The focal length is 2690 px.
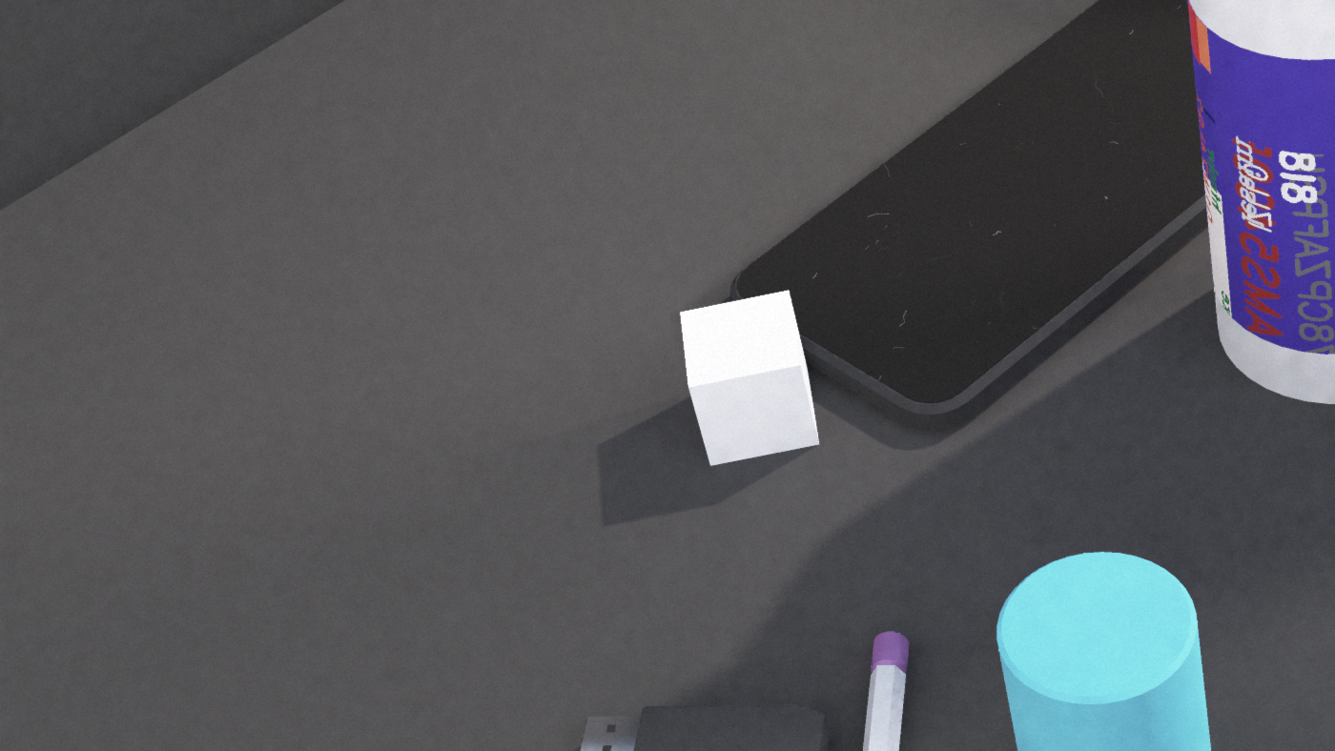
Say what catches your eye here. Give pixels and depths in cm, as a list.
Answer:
- block [749, 378]: 58.8 cm

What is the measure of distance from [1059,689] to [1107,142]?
21.5 cm

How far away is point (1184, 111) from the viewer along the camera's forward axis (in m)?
0.647

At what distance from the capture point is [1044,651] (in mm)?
470

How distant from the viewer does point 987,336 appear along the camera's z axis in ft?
1.983

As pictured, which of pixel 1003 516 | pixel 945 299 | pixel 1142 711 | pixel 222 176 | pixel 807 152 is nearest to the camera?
pixel 1142 711

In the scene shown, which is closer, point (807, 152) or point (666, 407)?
point (666, 407)

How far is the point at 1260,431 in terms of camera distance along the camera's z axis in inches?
22.76

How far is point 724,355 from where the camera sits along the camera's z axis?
0.593 metres

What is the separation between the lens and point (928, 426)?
1.955 feet

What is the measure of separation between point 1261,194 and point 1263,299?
0.030 meters

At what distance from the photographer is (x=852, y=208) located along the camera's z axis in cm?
64.6

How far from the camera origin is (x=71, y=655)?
23.75 inches

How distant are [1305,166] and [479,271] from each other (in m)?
0.221

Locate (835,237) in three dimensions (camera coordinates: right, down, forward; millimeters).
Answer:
(40, -33, 639)

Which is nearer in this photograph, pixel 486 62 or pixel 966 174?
pixel 966 174

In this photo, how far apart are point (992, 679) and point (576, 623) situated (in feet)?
0.303

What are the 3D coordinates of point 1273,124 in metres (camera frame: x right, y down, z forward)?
(0.120, -0.050, 0.532)
